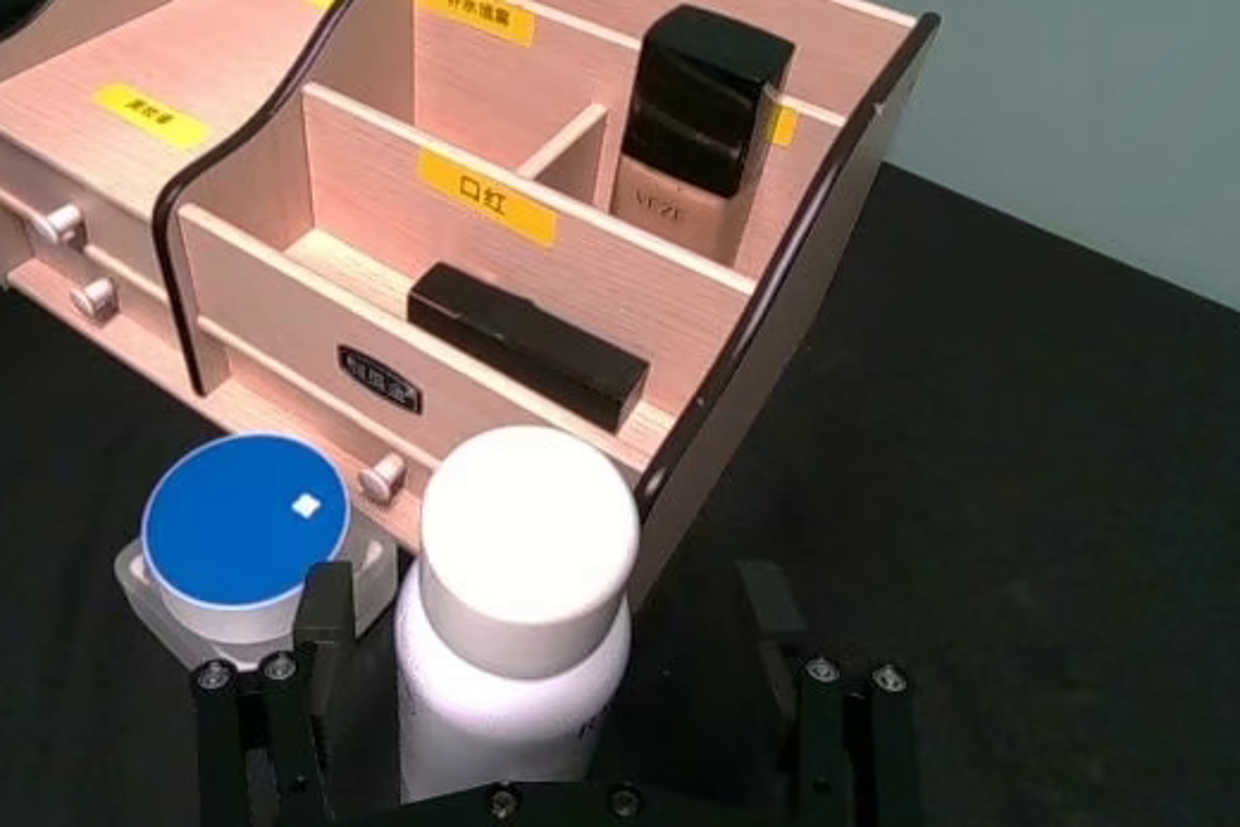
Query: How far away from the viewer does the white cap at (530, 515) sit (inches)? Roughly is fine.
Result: Approximately 6 inches.
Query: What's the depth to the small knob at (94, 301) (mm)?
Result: Approximately 342 millimeters.
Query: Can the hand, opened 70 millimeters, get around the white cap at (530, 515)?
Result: Yes.
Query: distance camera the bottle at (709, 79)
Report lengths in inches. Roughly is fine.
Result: Approximately 10 inches.
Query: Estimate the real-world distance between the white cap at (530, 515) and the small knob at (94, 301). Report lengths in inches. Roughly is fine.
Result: Approximately 10 inches.
